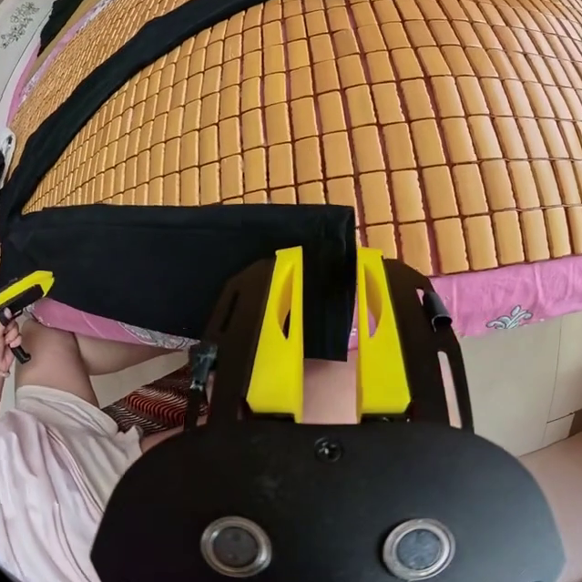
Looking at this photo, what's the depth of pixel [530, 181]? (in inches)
About 4.3 inches.
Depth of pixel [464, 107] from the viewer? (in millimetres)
About 117 millimetres.
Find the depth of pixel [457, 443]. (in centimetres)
About 4.5 centimetres.
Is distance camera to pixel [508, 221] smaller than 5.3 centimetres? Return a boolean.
False
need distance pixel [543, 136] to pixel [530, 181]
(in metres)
About 0.044 metres.
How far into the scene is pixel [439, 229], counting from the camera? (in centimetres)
About 13.5 centimetres.
